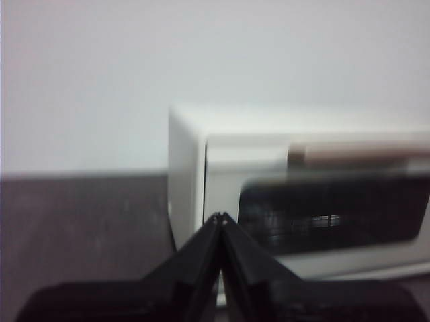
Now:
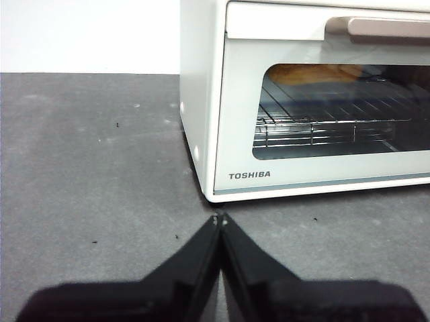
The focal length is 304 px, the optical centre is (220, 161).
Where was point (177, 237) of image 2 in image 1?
out of view
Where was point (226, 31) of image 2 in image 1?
[206, 162]
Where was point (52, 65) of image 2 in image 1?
[48, 166]
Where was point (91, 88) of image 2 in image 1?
[84, 188]
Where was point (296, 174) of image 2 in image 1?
hidden
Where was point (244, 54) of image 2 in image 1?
[222, 176]
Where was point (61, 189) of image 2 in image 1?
hidden
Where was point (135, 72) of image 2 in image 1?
[126, 171]
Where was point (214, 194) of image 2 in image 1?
hidden
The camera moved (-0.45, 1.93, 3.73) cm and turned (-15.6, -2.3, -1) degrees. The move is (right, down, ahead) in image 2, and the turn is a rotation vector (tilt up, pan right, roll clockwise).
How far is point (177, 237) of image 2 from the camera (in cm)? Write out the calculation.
Same point in image 1: out of view, so can't triangulate
Depth ≈ 28.5 cm
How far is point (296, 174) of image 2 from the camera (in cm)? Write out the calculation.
Same point in image 1: hidden, so can't triangulate
Depth ≈ 30.0 cm
